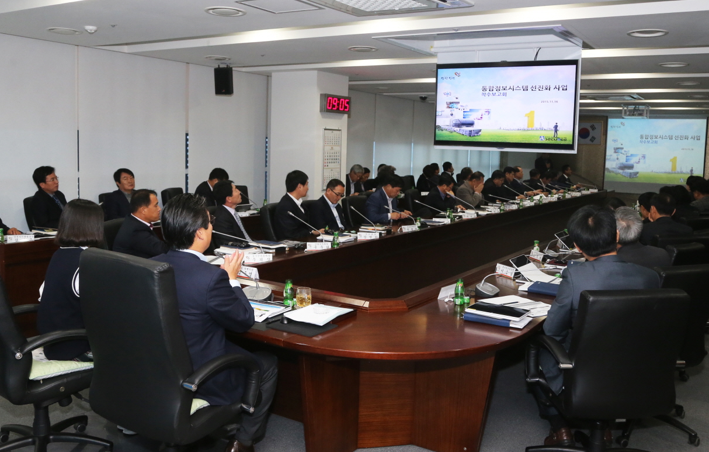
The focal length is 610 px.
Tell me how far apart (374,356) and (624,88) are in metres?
8.19

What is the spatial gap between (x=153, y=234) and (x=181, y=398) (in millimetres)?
1964

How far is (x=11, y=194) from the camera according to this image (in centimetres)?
579

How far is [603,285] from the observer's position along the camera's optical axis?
2456 mm

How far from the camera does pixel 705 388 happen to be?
3617mm

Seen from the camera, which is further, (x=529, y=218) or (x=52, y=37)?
(x=529, y=218)

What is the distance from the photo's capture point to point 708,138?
580 inches

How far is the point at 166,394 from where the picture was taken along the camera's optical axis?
6.36 ft

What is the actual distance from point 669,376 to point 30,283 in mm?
3812

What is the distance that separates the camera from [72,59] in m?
6.20

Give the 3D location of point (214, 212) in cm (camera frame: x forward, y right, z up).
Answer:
(493, -114, 11)

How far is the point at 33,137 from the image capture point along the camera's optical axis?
19.4 feet

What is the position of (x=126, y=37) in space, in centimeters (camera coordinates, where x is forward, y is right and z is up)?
(559, -209, 173)

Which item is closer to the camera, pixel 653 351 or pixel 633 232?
pixel 653 351

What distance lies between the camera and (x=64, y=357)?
8.28ft

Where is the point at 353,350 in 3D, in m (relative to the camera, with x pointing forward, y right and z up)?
(2.16, -0.01, -0.44)

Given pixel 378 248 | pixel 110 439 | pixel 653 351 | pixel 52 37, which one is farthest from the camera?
pixel 52 37

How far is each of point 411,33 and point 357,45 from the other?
32.9 inches

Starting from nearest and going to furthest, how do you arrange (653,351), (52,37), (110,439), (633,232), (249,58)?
(653,351), (110,439), (633,232), (52,37), (249,58)

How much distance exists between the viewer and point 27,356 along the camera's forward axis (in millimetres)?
2253

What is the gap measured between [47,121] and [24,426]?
13.9ft

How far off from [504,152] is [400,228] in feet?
39.5

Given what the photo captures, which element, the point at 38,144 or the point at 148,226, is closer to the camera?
the point at 148,226
